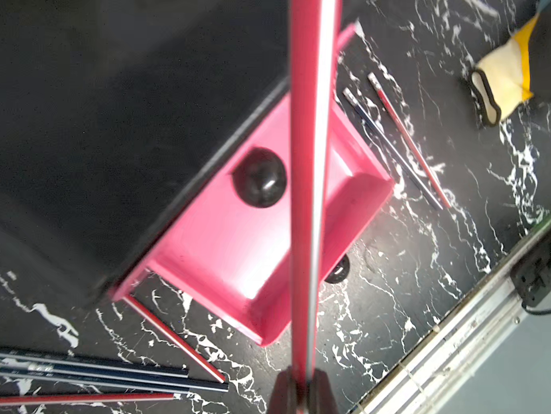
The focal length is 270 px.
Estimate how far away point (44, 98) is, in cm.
9.2
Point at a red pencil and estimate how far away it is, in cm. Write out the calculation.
Pixel: (372, 77)
Endpoints: (369, 73), (449, 207)
Size in the image = √((449 − 369)² + (207 − 73)²) = 156 px
Real size ≈ 18.8 cm
Depth = focal length × real size ÷ size in the image = 270 × 18.8 ÷ 156 = 32.5 cm
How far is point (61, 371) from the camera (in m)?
0.258
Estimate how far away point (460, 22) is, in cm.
33.4
